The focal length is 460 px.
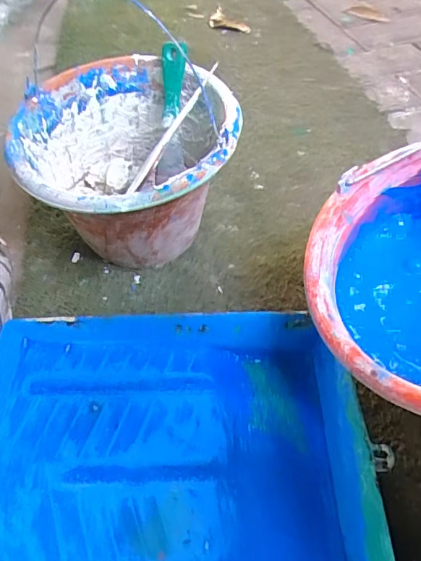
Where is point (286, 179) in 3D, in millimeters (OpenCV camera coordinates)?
(113, -150, 683)

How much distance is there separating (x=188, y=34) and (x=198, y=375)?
771 mm

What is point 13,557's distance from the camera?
1.199ft

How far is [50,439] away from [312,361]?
274 mm

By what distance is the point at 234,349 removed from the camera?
49.3 cm

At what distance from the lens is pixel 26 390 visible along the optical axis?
445 mm

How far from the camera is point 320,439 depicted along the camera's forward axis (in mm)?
455

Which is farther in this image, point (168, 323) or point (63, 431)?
point (168, 323)

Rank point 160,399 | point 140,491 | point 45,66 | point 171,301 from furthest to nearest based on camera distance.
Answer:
point 45,66, point 171,301, point 160,399, point 140,491

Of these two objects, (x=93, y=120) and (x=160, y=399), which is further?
(x=93, y=120)

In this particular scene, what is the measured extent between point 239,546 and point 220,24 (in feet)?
3.133

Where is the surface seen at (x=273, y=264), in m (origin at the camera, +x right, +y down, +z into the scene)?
(0.079, -0.020, 0.578)

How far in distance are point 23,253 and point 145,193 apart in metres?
0.263

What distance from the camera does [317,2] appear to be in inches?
40.05

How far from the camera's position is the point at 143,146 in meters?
0.631

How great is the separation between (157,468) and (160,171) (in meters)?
0.357

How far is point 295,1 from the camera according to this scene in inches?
40.74

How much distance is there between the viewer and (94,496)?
1.302 ft

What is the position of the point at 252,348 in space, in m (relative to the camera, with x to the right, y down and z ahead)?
(0.045, 0.073, 0.492)

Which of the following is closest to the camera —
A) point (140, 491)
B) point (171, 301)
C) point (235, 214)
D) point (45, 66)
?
point (140, 491)

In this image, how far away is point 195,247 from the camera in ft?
1.986

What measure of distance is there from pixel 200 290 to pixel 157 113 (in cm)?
23.9
